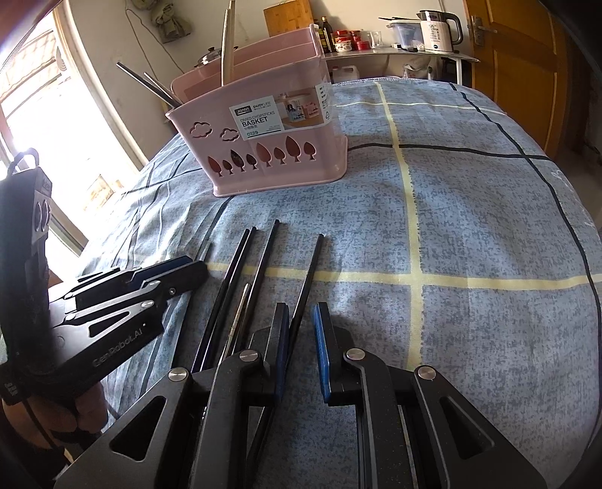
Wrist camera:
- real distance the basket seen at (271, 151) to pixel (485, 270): 8 inches
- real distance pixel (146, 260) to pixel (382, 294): 9 inches
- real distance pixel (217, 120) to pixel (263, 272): 5 inches
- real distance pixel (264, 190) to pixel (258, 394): 8 inches
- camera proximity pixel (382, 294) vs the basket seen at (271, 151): Pixel (382, 294)
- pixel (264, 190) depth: 9 inches
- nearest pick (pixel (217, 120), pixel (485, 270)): Pixel (485, 270)
